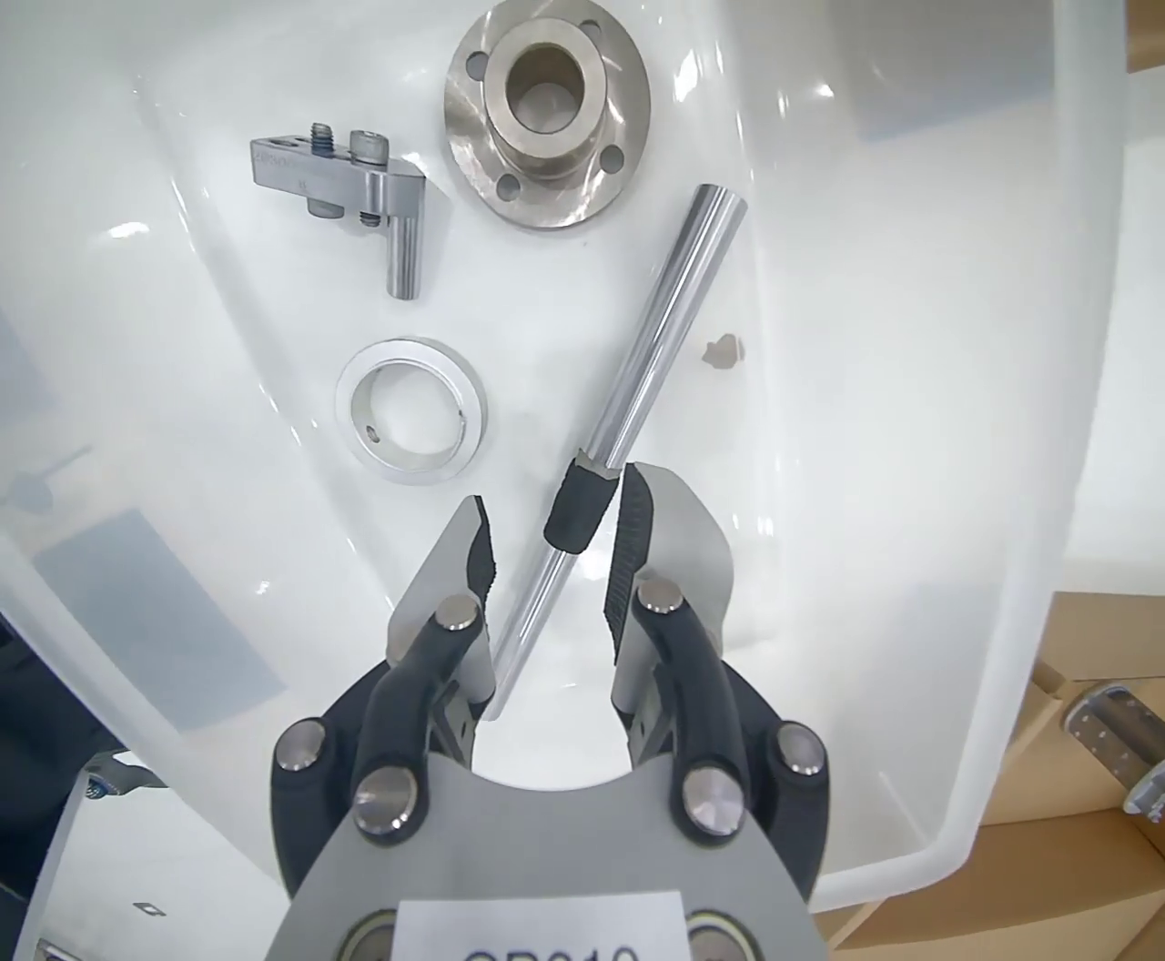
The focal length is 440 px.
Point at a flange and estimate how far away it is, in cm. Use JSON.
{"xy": [548, 95], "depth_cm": 12.2}
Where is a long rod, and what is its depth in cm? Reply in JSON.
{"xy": [714, 218], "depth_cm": 13.0}
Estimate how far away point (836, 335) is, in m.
0.150
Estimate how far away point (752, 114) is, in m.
0.124
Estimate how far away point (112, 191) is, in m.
0.131
